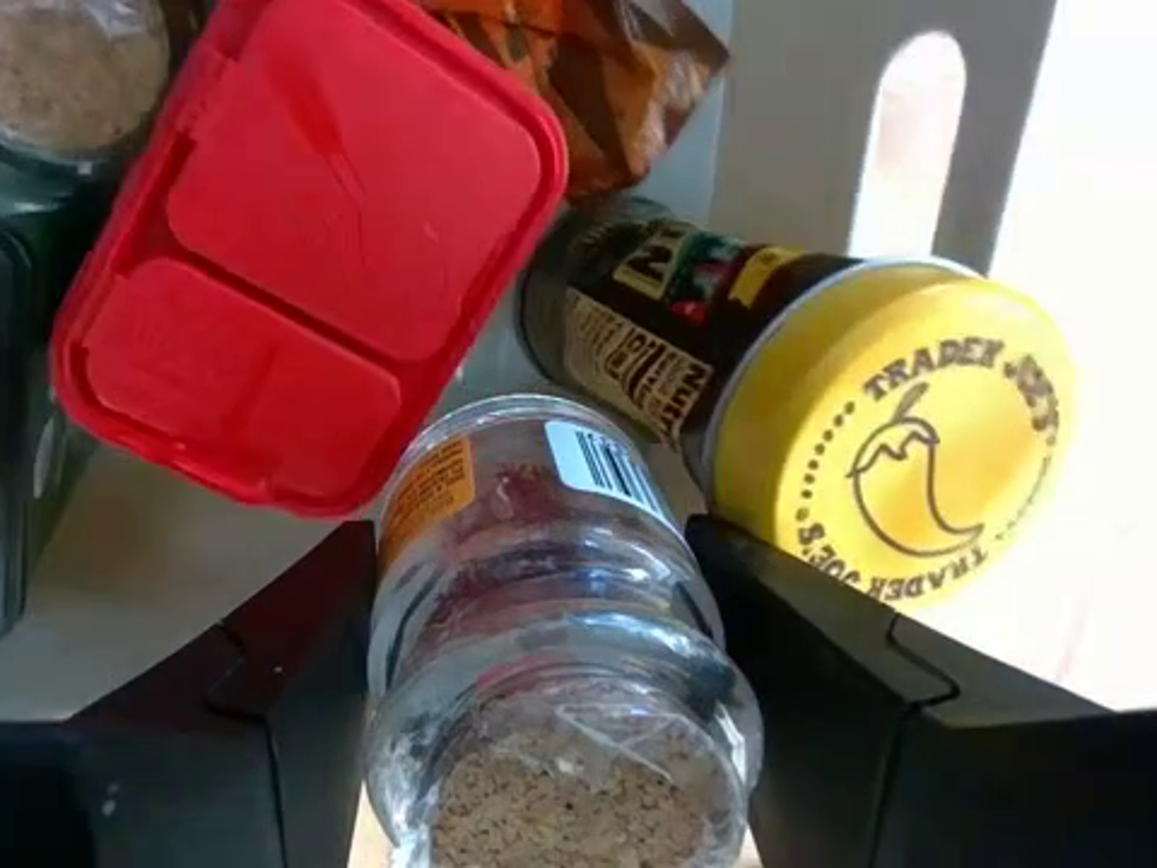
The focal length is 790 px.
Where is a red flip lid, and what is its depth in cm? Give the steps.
Position in the image: (341, 194)
Edges: (141, 161), (476, 332)
Span in pixels = √((476 - 141)² + (332 - 161)²) = 376 px
Actual span ≈ 4.6 cm
Distance from the camera = focal length · actual span / span in pixels = 790 · 4.6 / 376 = 9.7 cm
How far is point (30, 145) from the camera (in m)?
0.105
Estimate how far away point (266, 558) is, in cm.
19.7
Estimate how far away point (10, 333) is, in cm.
9.7
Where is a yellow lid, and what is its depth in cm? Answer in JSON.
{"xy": [893, 432], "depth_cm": 9.7}
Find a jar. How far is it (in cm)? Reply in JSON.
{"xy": [565, 748], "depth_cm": 6.4}
